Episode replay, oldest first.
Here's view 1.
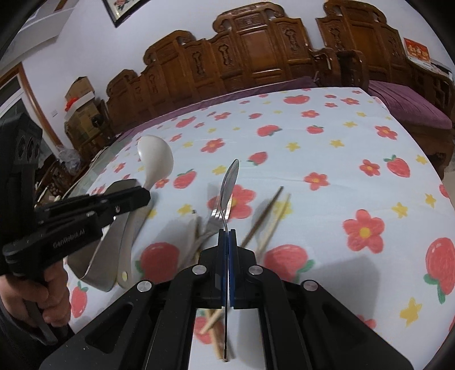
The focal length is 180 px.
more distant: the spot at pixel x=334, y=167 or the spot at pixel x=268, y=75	the spot at pixel x=268, y=75
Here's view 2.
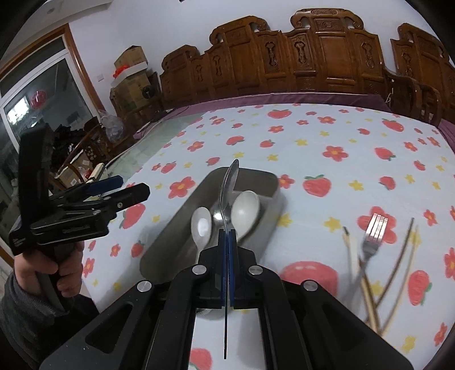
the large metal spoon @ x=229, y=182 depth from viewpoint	0.15 meters
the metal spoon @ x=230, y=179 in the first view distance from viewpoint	0.16 meters
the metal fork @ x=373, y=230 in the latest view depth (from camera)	0.16 meters
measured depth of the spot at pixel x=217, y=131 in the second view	0.55 meters
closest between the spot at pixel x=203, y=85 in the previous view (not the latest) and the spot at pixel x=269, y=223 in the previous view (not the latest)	the spot at pixel x=269, y=223 in the previous view (not the latest)
